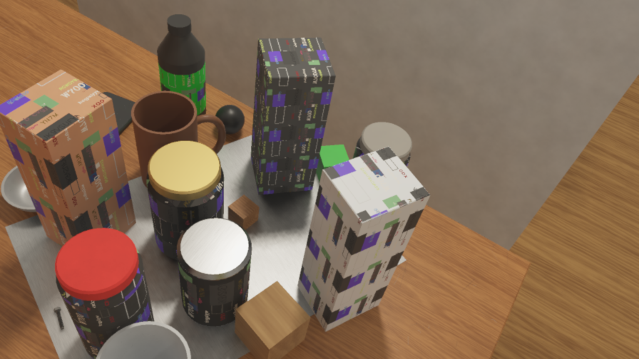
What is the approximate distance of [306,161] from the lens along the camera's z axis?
69.5 centimetres

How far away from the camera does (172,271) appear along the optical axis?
635 mm

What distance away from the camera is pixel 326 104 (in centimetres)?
62.5

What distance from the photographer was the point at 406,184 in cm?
48.9

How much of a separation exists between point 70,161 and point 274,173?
25.9 cm

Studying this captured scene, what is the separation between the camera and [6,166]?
0.700 metres

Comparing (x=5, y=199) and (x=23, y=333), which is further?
(x=5, y=199)

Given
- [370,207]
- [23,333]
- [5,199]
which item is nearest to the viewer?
[370,207]

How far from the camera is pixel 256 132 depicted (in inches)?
27.36

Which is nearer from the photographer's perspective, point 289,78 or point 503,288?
point 289,78

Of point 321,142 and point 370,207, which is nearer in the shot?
point 370,207

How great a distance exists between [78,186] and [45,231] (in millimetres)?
137

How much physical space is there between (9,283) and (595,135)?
2.394 meters

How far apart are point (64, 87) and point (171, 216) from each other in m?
0.164

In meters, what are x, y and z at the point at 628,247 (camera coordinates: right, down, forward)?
(1.139, 0.251, 1.989)

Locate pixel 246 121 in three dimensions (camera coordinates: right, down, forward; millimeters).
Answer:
(-110, -88, 815)

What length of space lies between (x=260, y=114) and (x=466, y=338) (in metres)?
0.359

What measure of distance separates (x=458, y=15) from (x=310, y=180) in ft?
1.307

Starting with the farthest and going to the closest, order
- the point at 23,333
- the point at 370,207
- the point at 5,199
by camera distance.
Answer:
1. the point at 5,199
2. the point at 23,333
3. the point at 370,207

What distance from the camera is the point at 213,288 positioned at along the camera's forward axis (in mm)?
529

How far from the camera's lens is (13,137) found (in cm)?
50.4

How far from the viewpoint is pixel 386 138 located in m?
0.641

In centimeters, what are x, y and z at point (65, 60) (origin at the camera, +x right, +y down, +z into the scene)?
(-39.9, -18.7, 84.7)
